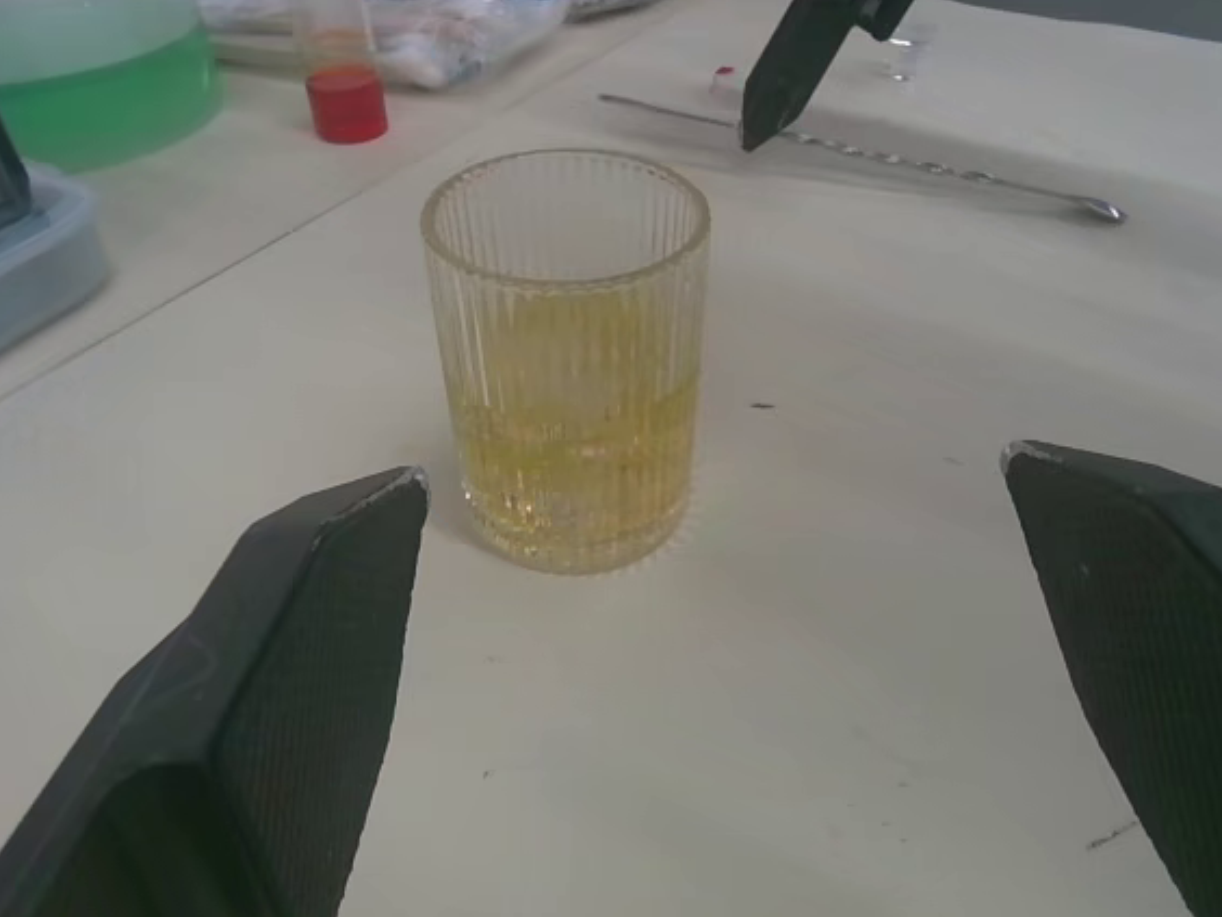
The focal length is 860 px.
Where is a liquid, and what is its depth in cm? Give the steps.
Position in the image: (579, 421)
Endpoints: (456, 431), (694, 431)
Span in the image = 694 - 456 = 238 px
True span ~ 6.2 cm
Distance = focal length * true span / span in the image = 860 * 6.2 / 238 = 22.4 cm
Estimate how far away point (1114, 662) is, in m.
0.079
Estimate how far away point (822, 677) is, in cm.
20.3
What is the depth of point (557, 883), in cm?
16.6
